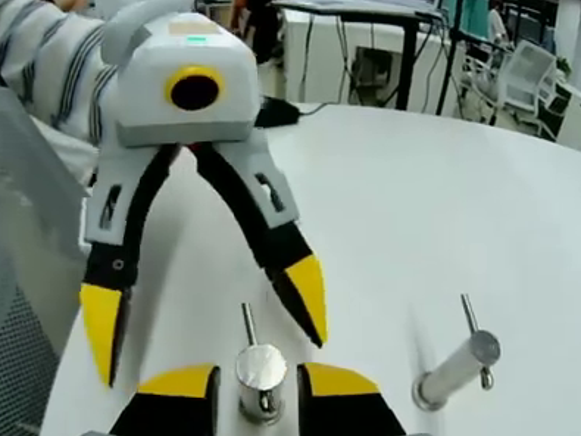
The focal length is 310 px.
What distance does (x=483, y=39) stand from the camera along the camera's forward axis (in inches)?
49.16

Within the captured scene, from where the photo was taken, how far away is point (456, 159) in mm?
381

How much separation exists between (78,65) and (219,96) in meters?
0.145

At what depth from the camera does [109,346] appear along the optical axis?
0.383 feet

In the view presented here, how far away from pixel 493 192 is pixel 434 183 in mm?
90

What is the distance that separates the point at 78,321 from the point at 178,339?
0.079 m

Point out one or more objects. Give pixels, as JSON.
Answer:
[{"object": "thin cotter pin", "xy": [246, 321]}]

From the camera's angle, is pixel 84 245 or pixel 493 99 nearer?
pixel 84 245

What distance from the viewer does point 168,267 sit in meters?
0.222

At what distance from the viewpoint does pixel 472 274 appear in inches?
9.16

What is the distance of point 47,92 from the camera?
18.2 centimetres

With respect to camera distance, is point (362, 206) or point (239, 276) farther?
point (362, 206)

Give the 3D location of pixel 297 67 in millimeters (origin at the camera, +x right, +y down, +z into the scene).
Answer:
(72, -978, 1868)

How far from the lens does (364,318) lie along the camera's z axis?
7.88 inches

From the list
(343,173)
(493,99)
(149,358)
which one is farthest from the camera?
(493,99)

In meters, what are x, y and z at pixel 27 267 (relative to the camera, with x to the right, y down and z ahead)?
(-0.201, 0.037, 0.175)

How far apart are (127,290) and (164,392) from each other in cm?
6.7

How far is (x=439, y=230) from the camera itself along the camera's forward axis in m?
0.272
